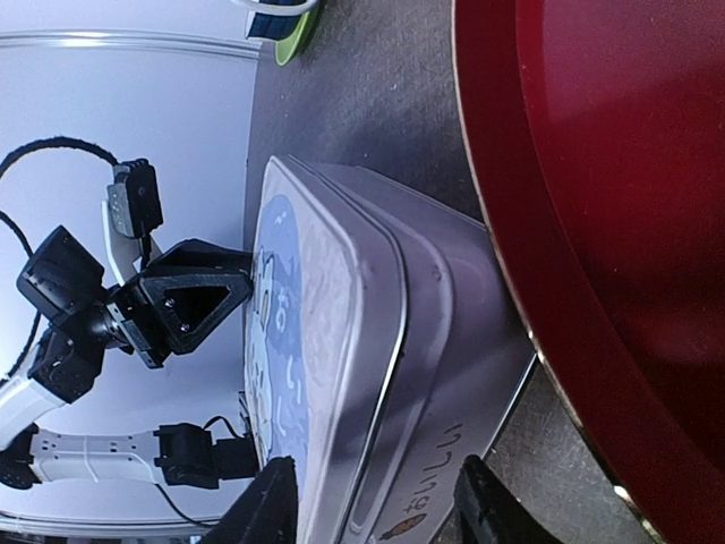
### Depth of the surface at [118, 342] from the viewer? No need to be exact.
28 cm

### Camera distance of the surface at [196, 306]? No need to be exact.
26 cm

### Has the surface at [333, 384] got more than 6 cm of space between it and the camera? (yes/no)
yes

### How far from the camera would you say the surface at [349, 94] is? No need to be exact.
27 cm

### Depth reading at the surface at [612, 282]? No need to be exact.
9 cm

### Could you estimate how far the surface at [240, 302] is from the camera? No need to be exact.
24 cm

